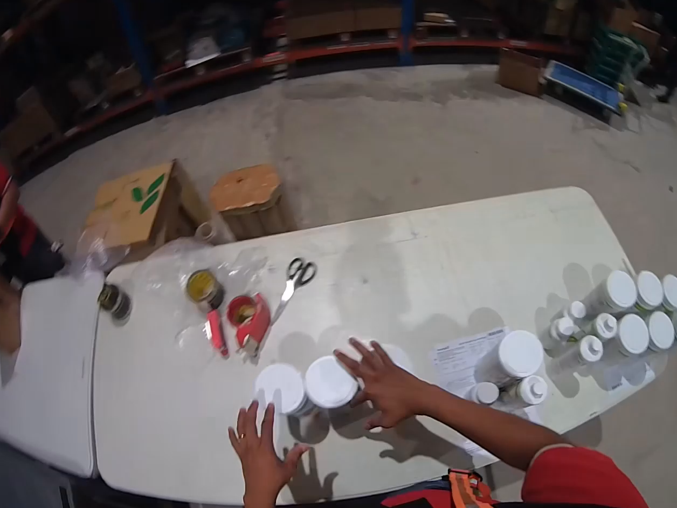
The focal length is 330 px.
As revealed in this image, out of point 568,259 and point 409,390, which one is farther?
point 568,259

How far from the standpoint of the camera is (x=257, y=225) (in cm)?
144.3

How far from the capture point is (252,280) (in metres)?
0.92

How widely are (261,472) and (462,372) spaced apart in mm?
526

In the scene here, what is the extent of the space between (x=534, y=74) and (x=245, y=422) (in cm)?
318.5

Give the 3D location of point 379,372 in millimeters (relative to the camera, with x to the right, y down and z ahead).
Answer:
(64, 196, 524)

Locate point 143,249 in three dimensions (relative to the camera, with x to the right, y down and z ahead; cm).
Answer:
(-69.3, -0.7, 102.7)

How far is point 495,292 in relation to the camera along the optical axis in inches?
32.40

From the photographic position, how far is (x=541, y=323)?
750 millimetres

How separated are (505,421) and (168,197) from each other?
1362mm

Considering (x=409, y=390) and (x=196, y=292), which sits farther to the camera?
(x=196, y=292)

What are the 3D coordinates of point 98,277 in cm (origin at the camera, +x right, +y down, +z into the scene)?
(-87.3, 9.3, 96.5)

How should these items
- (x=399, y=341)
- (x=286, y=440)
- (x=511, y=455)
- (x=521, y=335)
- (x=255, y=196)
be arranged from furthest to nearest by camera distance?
(x=255, y=196), (x=399, y=341), (x=286, y=440), (x=521, y=335), (x=511, y=455)

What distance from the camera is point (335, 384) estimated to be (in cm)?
57.4

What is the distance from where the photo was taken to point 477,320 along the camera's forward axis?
781 mm

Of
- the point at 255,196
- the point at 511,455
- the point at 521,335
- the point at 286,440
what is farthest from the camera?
the point at 255,196

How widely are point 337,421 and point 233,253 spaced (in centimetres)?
52.5

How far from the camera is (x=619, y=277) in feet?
1.89

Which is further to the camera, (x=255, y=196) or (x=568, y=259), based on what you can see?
(x=255, y=196)

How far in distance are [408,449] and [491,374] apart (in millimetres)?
254

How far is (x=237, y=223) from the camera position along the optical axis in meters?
1.42

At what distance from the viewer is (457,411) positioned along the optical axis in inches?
17.24

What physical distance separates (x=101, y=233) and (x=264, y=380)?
37.68 inches
